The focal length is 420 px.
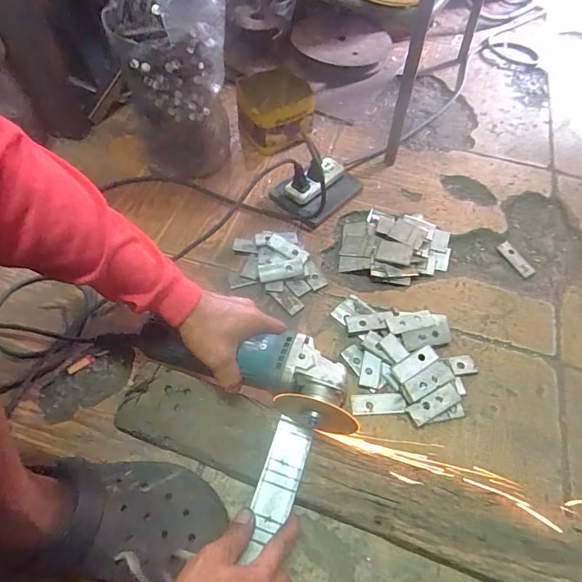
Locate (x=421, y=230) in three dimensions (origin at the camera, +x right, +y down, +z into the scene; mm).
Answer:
(203, -94, 656)

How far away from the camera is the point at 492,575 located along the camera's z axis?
39.7 cm

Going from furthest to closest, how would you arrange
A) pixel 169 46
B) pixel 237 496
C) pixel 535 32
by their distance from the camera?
pixel 535 32
pixel 169 46
pixel 237 496

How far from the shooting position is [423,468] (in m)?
0.441

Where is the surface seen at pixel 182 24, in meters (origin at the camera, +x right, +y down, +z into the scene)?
(-0.133, -0.328, 0.518)

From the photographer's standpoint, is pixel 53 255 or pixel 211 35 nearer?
pixel 53 255

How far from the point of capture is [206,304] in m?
0.438

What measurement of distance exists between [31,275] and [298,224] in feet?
1.337

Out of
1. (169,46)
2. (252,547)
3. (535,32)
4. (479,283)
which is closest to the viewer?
(252,547)

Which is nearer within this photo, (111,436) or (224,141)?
(111,436)

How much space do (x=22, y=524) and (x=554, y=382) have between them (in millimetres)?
607

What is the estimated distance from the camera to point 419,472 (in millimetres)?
439

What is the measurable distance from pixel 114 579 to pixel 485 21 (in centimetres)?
136.3

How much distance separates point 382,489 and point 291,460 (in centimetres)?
9.8

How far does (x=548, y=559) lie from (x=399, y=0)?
2.352ft

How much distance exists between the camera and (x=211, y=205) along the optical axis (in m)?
0.695

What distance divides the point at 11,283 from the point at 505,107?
977 mm

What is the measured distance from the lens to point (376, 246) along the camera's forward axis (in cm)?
64.6

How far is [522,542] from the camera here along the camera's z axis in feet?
1.356

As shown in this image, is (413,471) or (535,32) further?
(535,32)

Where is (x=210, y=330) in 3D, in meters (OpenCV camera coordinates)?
(-0.082, 0.040, 0.425)

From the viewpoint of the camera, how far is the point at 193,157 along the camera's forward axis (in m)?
0.753

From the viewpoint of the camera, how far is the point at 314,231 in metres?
0.674
